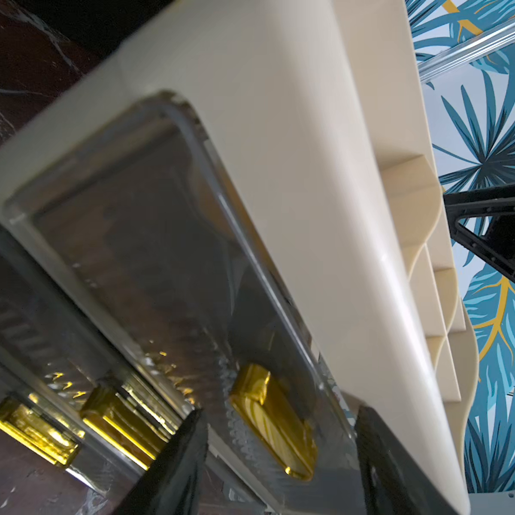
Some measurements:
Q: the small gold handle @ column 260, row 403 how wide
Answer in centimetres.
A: 1.5
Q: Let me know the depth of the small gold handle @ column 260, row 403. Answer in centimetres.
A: 9.5
